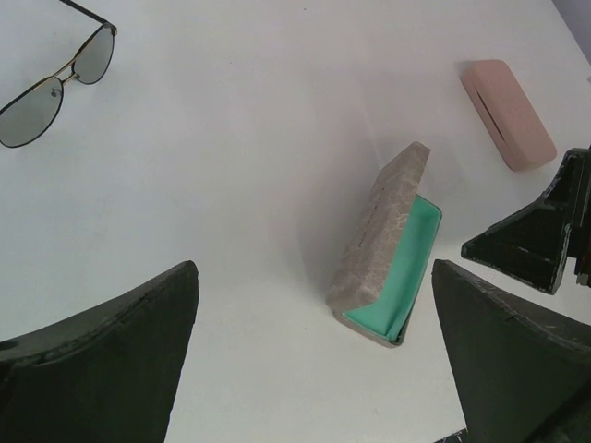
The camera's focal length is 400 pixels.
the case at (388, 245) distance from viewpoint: 29.8 cm
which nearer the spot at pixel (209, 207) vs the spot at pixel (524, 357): The spot at pixel (524, 357)
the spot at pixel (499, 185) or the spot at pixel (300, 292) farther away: The spot at pixel (499, 185)
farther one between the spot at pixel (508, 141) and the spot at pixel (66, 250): The spot at pixel (508, 141)
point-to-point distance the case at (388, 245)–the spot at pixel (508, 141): 30.4 cm
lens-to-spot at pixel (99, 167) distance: 34.3 cm
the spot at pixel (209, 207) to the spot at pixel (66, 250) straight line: 11.3 cm
